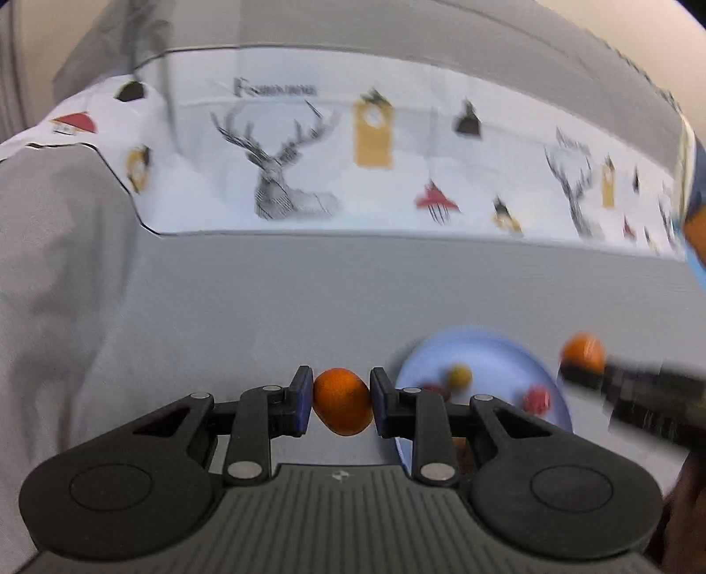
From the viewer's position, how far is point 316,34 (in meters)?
0.389

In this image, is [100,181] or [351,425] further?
[100,181]

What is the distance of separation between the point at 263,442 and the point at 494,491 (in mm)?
53

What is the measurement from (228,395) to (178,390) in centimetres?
4.8

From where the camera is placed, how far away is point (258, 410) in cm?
8.7

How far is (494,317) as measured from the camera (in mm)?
378

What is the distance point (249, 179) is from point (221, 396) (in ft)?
1.057

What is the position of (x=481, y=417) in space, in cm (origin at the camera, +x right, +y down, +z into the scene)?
(3.8, 3.5, 8.2)

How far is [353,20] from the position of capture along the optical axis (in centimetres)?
38.5

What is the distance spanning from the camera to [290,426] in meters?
0.098

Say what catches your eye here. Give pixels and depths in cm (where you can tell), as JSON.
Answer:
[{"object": "red fruit", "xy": [537, 400], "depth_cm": 27.8}, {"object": "white cloth", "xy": [397, 168], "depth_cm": 49.3}, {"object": "light blue plate", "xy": [494, 353], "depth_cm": 32.5}, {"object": "yellow fruit", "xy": [460, 376], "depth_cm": 29.5}, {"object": "grey armrest cushion", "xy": [58, 247]}, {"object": "small orange kumquat", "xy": [342, 401], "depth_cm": 13.3}]

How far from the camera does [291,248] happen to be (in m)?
0.406

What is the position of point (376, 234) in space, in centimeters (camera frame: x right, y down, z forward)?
(4.3, -8.3, 44.8)

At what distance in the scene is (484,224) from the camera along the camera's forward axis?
1.654 feet

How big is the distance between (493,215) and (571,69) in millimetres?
429

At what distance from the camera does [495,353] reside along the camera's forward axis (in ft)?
1.066

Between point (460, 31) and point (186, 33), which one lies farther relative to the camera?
point (460, 31)

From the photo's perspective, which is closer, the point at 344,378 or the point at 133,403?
the point at 344,378
